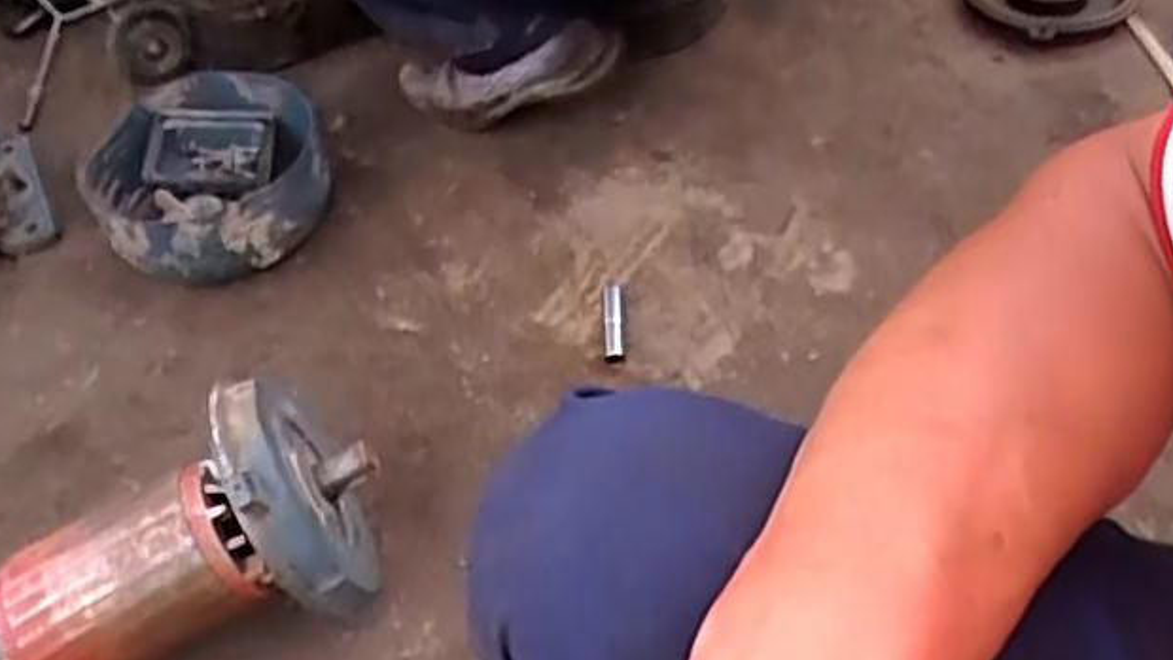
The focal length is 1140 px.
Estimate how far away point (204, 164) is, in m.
1.046
